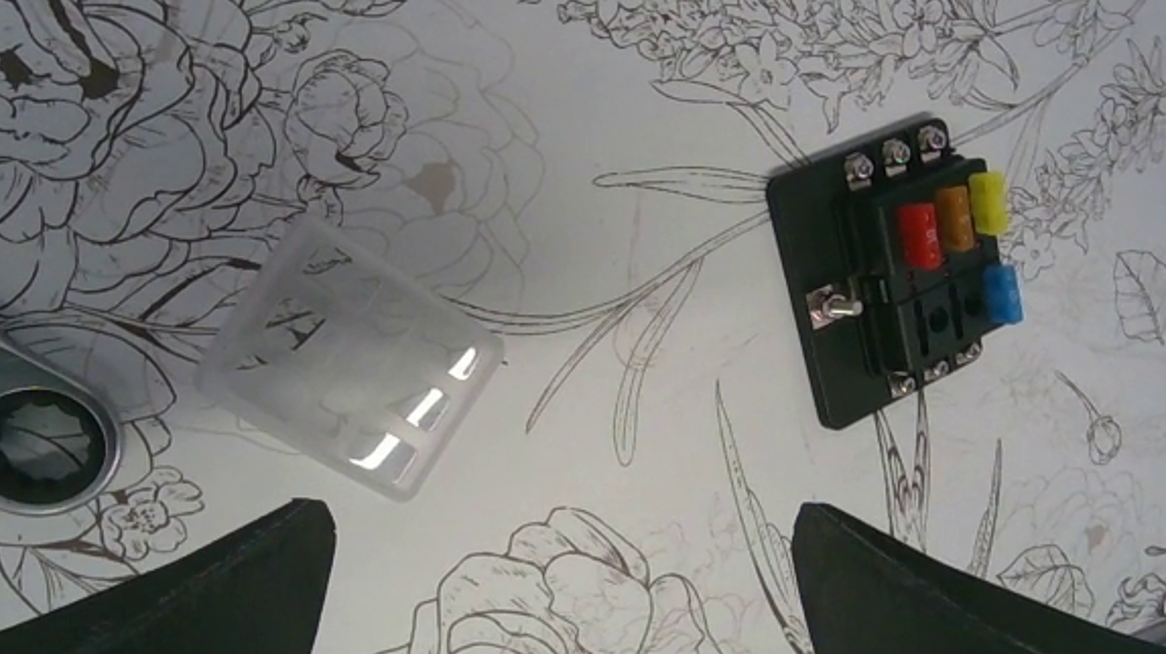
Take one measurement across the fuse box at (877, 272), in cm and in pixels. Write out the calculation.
Real size: about 7.1 cm
Opposite edges: (790, 293), (997, 244)
Size in pixels = sqrt((997 - 790)^2 + (293 - 244)^2) = 213 px
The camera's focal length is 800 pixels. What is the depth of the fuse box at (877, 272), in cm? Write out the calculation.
Distance = focal length * real size / size in pixels = 800 * 7.1 / 213 = 26.7 cm
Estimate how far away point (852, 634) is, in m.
0.121
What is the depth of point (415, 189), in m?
0.205
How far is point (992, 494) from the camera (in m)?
0.306
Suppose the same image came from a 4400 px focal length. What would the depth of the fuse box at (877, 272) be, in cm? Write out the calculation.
Distance = focal length * real size / size in pixels = 4400 * 7.1 / 213 = 146.7 cm
